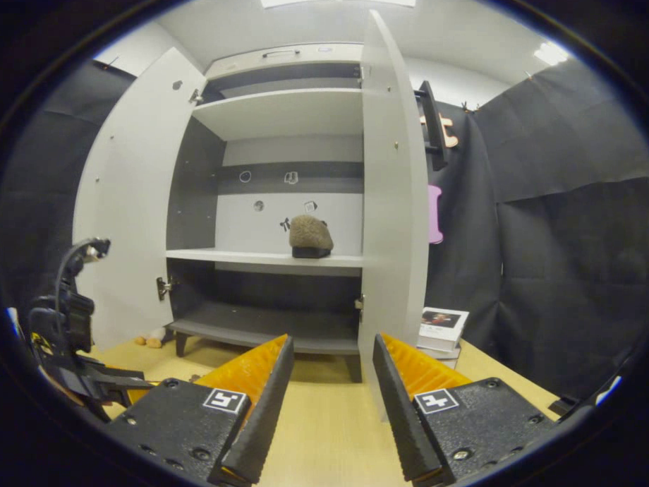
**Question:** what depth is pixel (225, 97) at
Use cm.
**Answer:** 59.1

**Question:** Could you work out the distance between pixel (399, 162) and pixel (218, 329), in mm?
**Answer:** 501

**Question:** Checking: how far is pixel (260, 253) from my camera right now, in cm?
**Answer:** 45.4

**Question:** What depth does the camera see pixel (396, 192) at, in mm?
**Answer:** 208

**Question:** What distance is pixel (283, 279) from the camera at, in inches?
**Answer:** 26.4

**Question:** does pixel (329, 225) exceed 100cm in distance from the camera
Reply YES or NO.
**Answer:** NO

